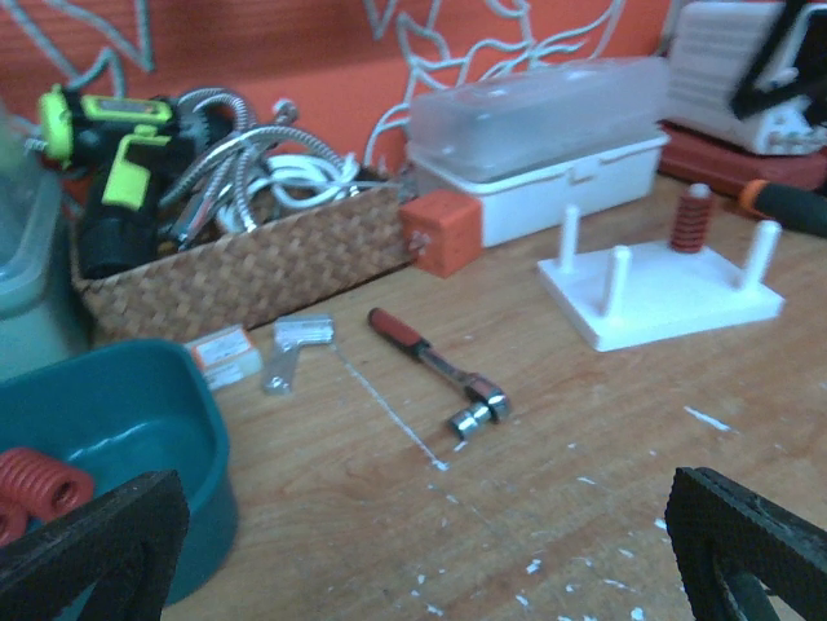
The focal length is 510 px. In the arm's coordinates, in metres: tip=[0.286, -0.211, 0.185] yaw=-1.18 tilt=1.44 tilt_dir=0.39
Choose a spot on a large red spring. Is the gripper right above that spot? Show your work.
Large red spring: pixel (49, 488)
Where the gripper would land: below the picture
Gap right in the picture ≈ -0.211 m
Gap up in the picture ≈ 0.113 m
Picture right, in the arm's axes = (cos(yaw), sin(yaw)) = (cos(-1.18), sin(-1.18)) = (0.381, -0.925)
Picture up, in the arm's axes = (-sin(yaw), cos(yaw)) = (0.925, 0.381)
Move = gap right × picture right + gap up × picture up = -0.211 × (0.381, -0.925) + 0.113 × (0.925, 0.381) = (0.024, 0.238) m
Target = tip + move = (0.286, -0.211) + (0.024, 0.238) = (0.310, 0.027) m
Distance to move = √(0.024² + 0.238²) = 0.239 m
Lined up (within 0.02 m)? 0.239 ≥ 0.02, so no
